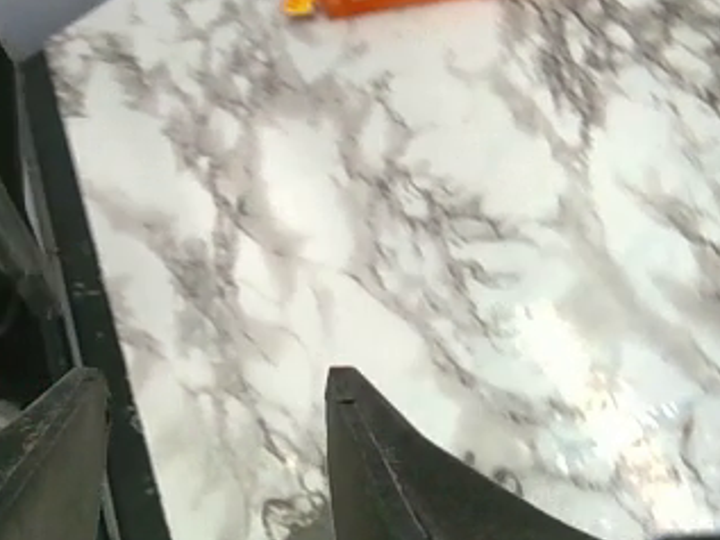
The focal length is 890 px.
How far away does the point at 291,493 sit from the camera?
1.449ft

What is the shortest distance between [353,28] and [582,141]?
0.609 feet

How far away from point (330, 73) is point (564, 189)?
7.21 inches

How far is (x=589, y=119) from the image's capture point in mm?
493

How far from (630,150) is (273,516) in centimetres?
25.8

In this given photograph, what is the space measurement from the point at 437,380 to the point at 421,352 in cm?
1.8

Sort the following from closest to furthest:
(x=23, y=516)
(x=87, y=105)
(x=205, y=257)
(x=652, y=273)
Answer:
(x=23, y=516)
(x=652, y=273)
(x=205, y=257)
(x=87, y=105)

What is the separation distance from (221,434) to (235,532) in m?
0.054

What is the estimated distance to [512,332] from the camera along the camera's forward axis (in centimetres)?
44.6

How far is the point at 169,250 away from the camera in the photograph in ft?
1.815

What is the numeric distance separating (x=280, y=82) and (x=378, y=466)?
0.517 metres

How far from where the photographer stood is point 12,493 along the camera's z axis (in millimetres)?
89

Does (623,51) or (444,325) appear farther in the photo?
(623,51)

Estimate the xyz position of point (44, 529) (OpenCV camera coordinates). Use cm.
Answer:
(-3.7, 3.1, 10.1)

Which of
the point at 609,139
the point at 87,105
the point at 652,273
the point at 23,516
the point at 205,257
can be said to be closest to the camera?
the point at 23,516

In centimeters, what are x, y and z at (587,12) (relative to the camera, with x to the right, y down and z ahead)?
(12.9, -14.8, 52.9)

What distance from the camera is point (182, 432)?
481mm

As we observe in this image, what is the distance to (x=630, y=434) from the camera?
403 millimetres

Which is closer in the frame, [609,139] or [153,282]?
[609,139]

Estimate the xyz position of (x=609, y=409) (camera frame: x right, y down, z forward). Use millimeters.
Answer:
(110, 62, 411)

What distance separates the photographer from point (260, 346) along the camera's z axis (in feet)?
1.616

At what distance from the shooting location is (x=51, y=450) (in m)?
0.105

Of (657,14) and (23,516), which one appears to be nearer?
(23,516)
